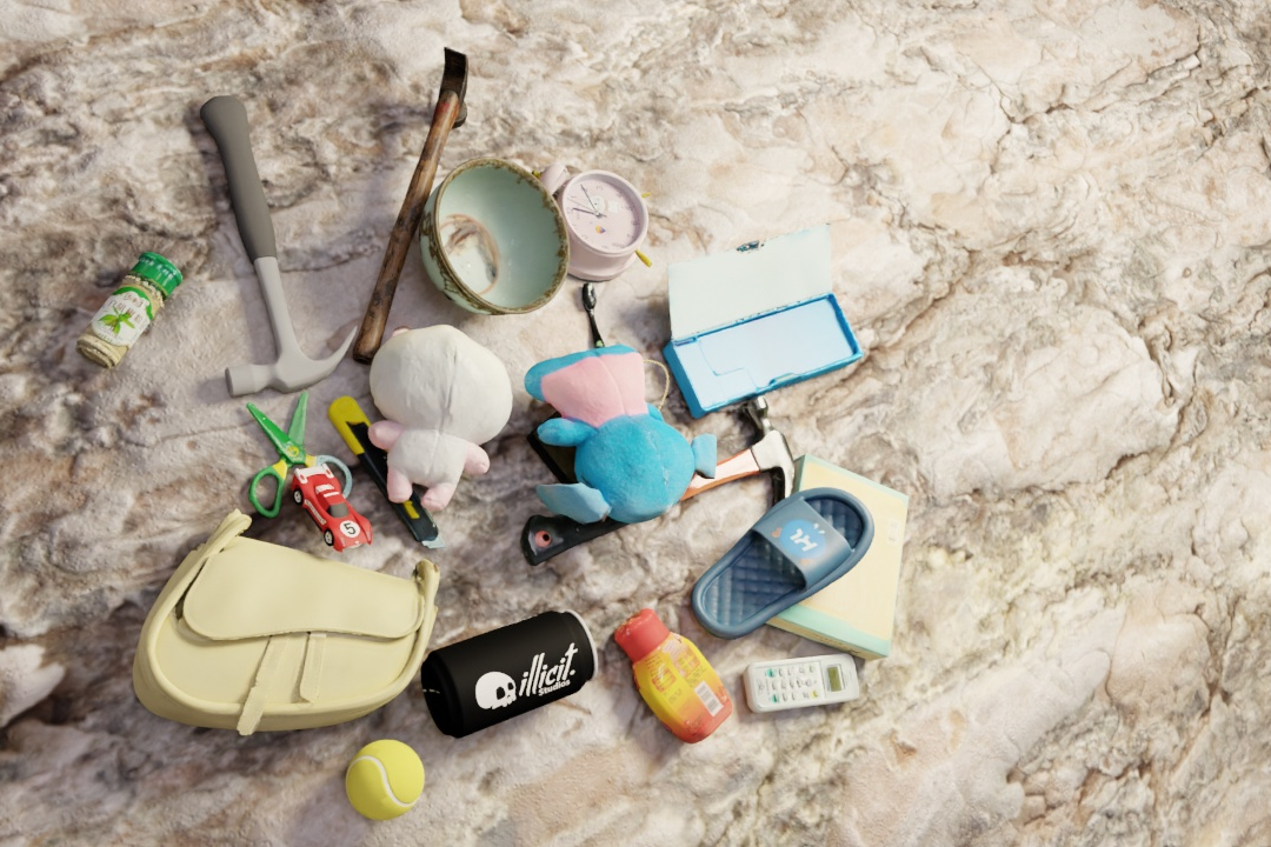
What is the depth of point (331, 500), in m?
0.95
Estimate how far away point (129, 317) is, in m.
0.94
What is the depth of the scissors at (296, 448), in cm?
99.9
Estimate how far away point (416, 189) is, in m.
1.06
